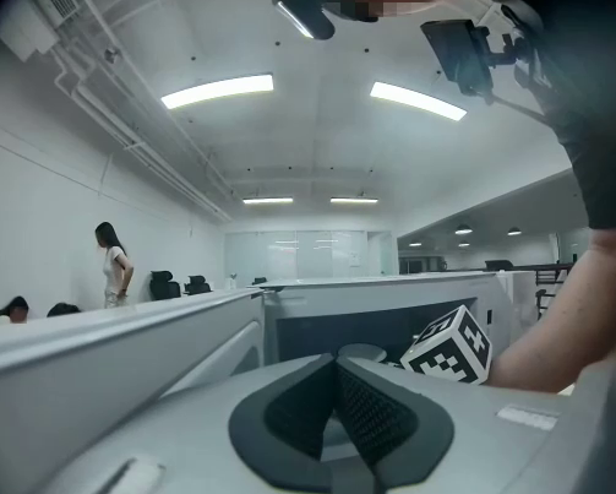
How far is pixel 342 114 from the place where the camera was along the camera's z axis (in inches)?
119.14

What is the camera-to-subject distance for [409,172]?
465.7cm

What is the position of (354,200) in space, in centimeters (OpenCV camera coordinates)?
(125.1, -129.7, 492.6)

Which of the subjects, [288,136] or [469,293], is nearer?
[469,293]

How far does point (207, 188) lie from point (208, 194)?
17.9 cm

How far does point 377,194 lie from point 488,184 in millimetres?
3658

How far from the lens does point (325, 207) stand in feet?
19.444

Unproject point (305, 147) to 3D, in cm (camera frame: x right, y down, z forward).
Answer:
(-9.4, -227.1, 404.3)

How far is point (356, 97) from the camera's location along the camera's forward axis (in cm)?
260.4

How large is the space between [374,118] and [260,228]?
4.365 m

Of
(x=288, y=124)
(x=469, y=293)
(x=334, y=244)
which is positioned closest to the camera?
(x=469, y=293)

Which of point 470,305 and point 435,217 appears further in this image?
point 435,217

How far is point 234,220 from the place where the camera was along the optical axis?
5.980 meters

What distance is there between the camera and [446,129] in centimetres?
276.3

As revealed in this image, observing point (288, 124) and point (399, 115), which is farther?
point (288, 124)

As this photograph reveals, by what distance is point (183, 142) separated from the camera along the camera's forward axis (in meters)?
3.359

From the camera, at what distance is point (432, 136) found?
3.099 m

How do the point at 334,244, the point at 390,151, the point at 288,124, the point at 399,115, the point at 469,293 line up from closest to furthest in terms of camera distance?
1. the point at 469,293
2. the point at 399,115
3. the point at 288,124
4. the point at 390,151
5. the point at 334,244

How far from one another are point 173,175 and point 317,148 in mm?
3011

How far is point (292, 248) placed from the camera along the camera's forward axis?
5.798m

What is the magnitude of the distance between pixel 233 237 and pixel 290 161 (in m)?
3.000

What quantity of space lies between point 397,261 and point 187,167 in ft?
20.921

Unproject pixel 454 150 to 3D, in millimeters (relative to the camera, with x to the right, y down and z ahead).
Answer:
(2946, -2118, 2942)
